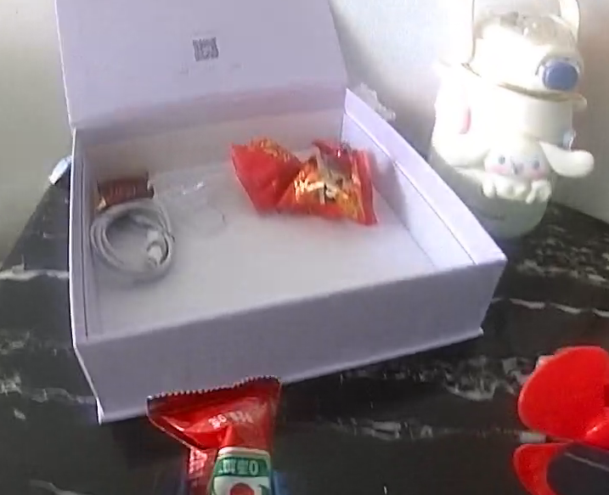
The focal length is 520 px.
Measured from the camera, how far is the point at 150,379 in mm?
235

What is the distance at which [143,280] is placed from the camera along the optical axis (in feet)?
1.031

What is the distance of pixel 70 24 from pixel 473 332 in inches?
14.76

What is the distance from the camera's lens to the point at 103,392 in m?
0.230

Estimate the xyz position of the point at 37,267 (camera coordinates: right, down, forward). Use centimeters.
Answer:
(-18.3, 0.9, 32.8)

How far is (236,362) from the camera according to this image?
24.7 cm

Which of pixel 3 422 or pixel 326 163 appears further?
pixel 326 163

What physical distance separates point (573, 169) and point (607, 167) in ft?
0.413

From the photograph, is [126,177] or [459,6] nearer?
[459,6]

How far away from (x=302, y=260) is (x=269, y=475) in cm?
23.3

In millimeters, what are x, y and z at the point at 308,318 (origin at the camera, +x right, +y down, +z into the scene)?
(2, 33, 244)

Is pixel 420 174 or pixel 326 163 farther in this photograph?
pixel 326 163

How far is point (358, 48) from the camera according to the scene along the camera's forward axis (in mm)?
433

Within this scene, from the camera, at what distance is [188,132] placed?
1.314 ft

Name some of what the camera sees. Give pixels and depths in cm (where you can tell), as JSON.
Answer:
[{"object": "cable", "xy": [133, 242]}, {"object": "table", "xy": [418, 403], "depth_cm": 26.4}, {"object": "open box", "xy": [290, 335], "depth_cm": 24.7}]

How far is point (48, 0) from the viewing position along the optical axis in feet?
1.879

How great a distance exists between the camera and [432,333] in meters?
0.287
